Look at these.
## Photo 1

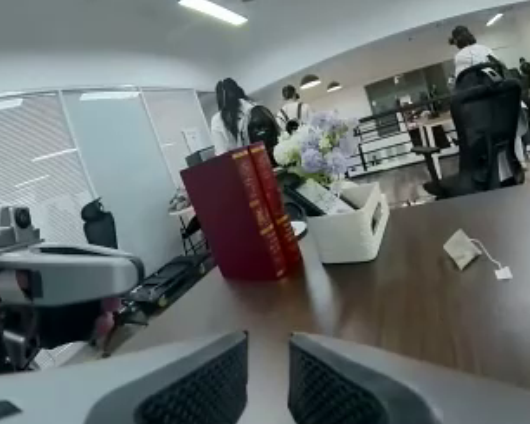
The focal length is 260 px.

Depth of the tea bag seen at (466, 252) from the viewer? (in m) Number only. 0.35
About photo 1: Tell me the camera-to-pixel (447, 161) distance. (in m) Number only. 3.50
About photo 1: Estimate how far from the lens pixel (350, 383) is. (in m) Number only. 0.07
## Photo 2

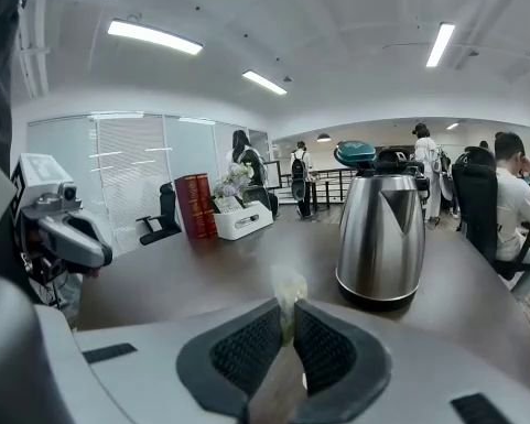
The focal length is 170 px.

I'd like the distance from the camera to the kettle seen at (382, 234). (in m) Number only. 0.19
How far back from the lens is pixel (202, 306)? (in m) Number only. 0.29
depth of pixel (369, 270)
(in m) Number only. 0.21
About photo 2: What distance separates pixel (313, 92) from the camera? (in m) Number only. 3.66
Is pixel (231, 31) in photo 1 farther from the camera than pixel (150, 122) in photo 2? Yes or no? Yes.
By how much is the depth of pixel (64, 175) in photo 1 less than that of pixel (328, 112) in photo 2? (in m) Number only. 1.44
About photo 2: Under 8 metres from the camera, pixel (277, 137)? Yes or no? Yes.
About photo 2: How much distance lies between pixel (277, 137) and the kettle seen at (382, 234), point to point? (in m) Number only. 5.05
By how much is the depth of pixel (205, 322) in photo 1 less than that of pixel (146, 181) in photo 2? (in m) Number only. 2.04
